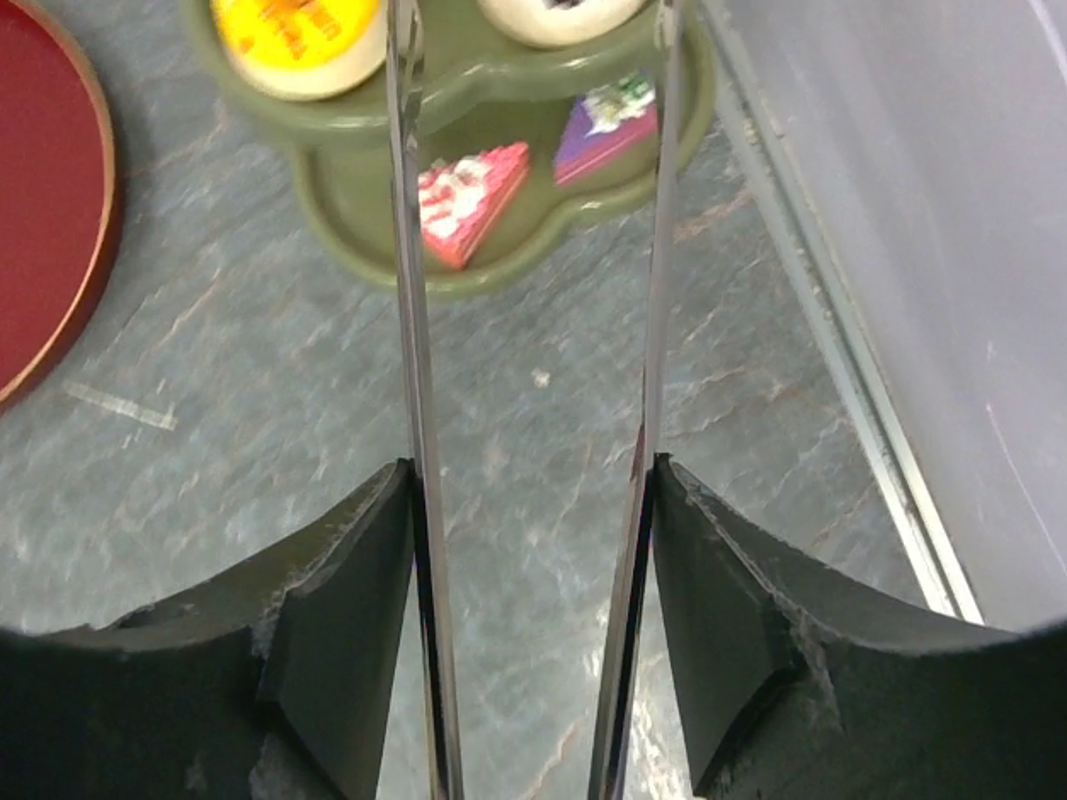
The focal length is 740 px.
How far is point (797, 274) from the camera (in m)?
0.407
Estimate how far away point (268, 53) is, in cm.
26.3
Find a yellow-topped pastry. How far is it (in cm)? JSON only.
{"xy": [296, 17], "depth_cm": 26.2}
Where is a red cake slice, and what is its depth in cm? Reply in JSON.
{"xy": [470, 196], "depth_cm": 37.7}
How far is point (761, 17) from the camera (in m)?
0.435
